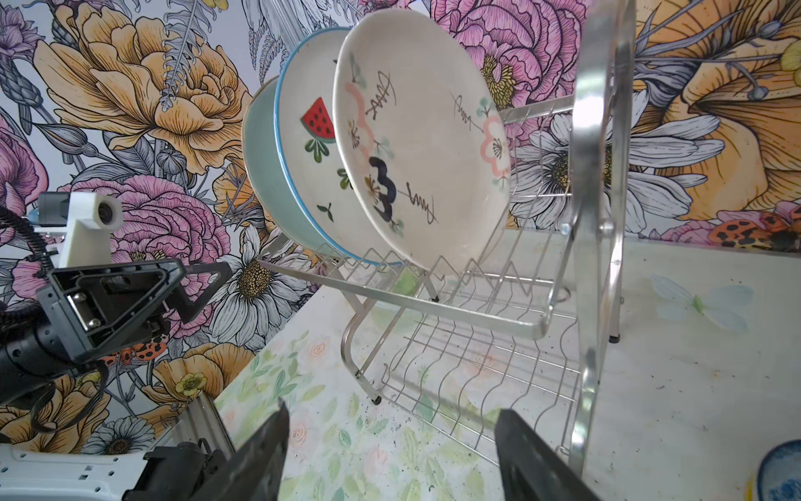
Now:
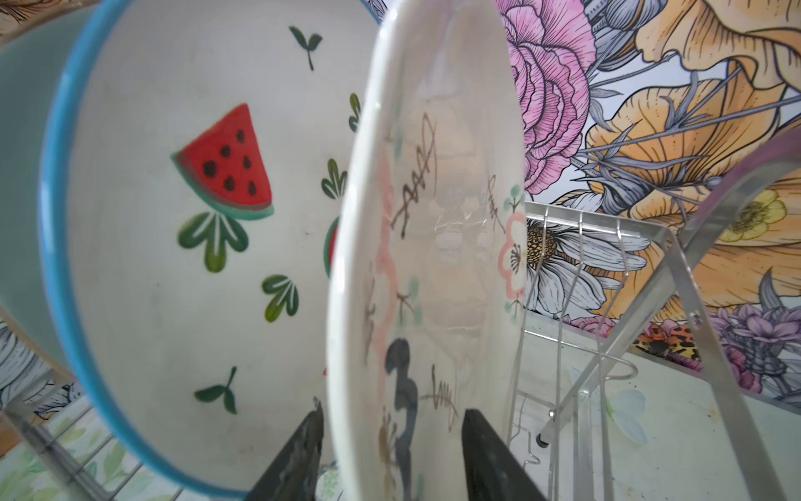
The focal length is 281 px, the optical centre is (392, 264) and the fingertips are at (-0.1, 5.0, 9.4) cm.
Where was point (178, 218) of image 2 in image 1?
[304, 141]
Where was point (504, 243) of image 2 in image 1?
[484, 139]
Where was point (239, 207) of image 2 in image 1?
[323, 138]
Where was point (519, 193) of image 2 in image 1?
[487, 102]
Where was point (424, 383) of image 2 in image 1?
[401, 187]
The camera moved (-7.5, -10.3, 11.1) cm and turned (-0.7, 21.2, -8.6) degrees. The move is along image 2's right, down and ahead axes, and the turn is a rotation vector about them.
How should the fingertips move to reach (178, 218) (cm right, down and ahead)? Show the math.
Match in image 1: (304, 141)
Lens distortion: small, but non-square pixels can throw off triangulation
Depth ≈ 8.2 cm
Right of the camera = (x − centre x) × depth / focal length = (178 − 392) × 8.2 / 281 = -6.2 cm
Down from the camera = (y − centre y) × depth / focal length = (218 − 264) × 8.2 / 281 = -1.3 cm
From the fingertips = (right, down, depth) − fingertips = (-6.2, -1.3, 8.2) − (-0.1, 5.0, 9.4) = (-6.1, -6.3, -1.2) cm
Between the fingers? no
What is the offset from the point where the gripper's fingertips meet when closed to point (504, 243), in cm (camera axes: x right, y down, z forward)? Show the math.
Match in image 1: (484, 139)
Lens distortion: small
Corrected for the turn = (484, 139) rotated by (0.7, -21.2, 8.6) degrees = (394, 149)
Shift in x = 394 − 504 = -110 px
Pixels from centre = 394 − 392 = 2 px
Depth = (focal length × move right − pixels from centre × move ahead) / shift = (281 × (-7.5) − 2 × 11.1) / (-110) = (-2107.5 − 22.2) / (-110) = -2129.7 / (-110) = 19.4 cm
Right of the camera = (x − centre x) × depth / focal length = (504 − 392) × 19.4 / 281 = 7.7 cm
Down from the camera = (y − centre y) × depth / focal length = (243 − 264) × 19.4 / 281 = -1.4 cm
From the fingertips = (right, down, depth) − fingertips = (7.7, -1.4, 19.4) − (-0.1, 5.0, 9.4) = (7.8, -6.4, 10.0) cm
Between the fingers? no
